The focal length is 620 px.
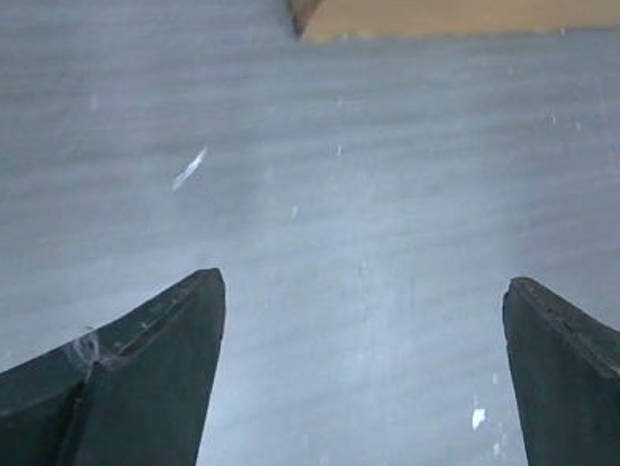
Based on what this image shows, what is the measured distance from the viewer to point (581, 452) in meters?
0.094

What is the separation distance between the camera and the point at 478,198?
15.01 inches

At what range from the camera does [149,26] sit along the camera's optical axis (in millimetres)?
313

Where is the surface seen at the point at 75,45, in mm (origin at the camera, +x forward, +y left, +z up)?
(305, 112, 90)

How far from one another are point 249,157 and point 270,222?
0.121ft

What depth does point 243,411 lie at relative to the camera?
0.351 metres

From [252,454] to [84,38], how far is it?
236mm

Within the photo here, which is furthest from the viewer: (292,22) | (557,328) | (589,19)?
(589,19)

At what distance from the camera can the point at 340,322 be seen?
362 millimetres

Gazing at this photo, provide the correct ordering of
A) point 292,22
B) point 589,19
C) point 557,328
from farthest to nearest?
point 589,19 → point 292,22 → point 557,328

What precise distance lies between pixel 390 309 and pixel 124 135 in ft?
0.583

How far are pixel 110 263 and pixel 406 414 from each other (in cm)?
19.6

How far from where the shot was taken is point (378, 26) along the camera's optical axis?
0.332 m

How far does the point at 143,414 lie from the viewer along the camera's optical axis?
0.103 m

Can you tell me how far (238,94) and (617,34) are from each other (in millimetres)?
264

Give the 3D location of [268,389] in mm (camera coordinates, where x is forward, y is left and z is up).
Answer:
(354, 22, -87)

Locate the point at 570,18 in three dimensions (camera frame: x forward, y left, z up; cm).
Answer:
(36.5, -16.1, 13.3)

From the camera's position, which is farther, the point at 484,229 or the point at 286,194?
the point at 484,229

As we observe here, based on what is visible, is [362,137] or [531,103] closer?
[362,137]

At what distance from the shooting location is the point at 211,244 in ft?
1.100

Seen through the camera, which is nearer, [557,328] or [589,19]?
[557,328]

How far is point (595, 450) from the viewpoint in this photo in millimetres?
88

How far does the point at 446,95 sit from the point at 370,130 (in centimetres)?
5.4
